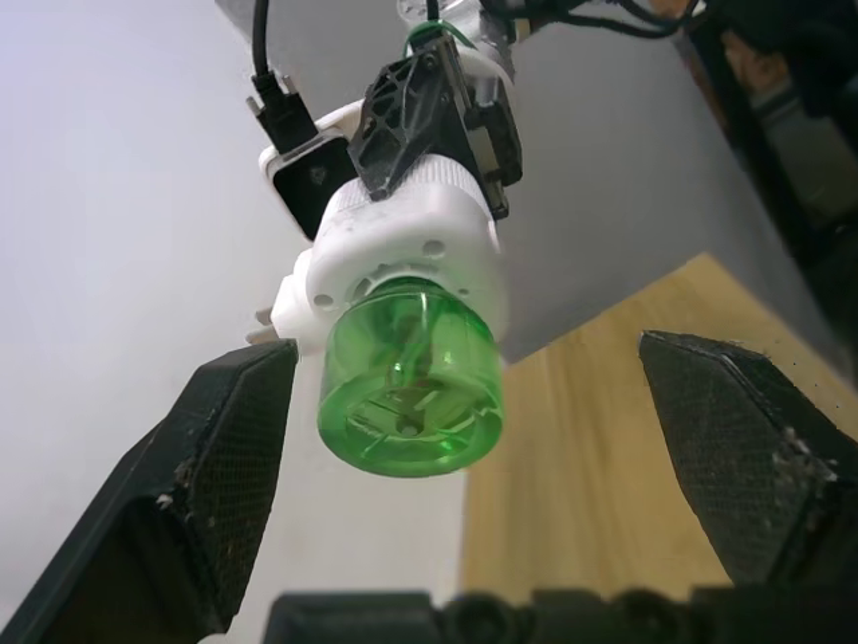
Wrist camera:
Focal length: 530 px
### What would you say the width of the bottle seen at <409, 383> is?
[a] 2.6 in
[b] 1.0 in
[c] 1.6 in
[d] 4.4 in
c

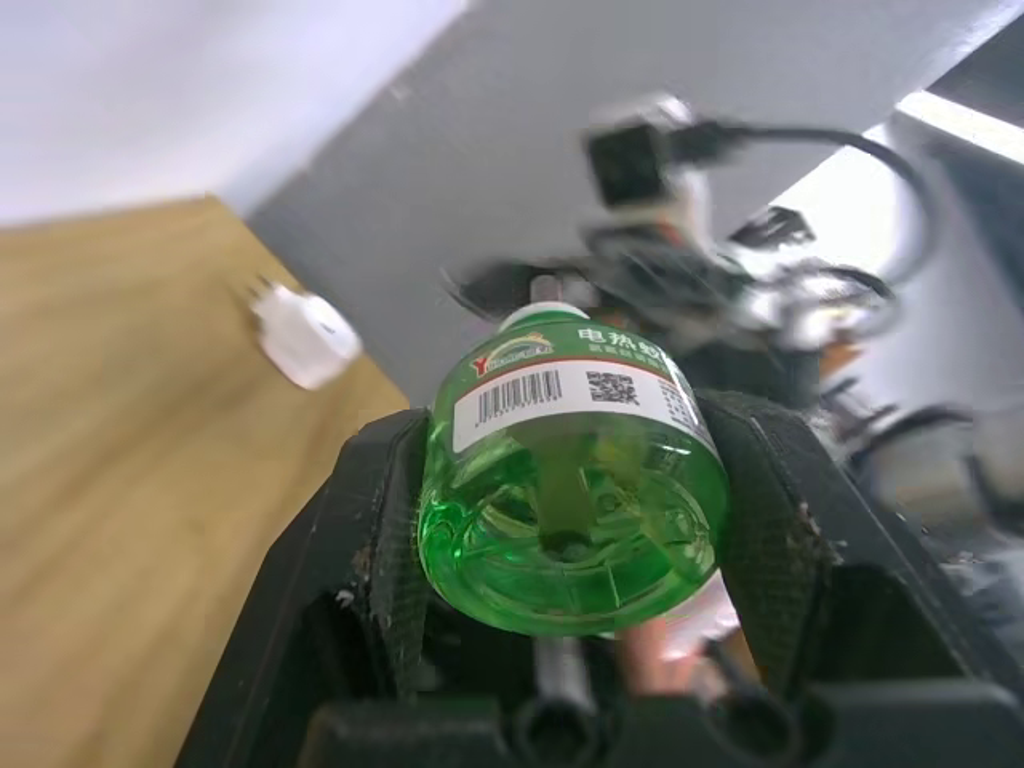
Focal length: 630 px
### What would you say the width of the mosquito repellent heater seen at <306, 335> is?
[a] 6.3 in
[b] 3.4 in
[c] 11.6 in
b

